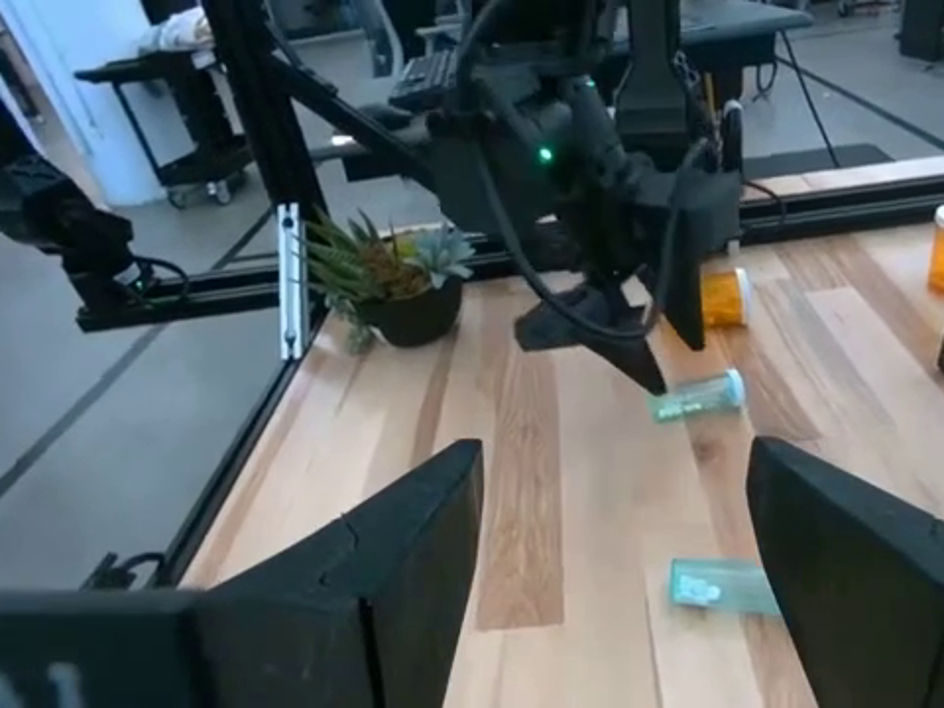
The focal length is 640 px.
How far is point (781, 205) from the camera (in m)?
0.677
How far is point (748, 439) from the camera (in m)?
0.419
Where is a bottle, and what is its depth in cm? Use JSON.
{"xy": [714, 394], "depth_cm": 44.0}
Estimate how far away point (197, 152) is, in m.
3.637
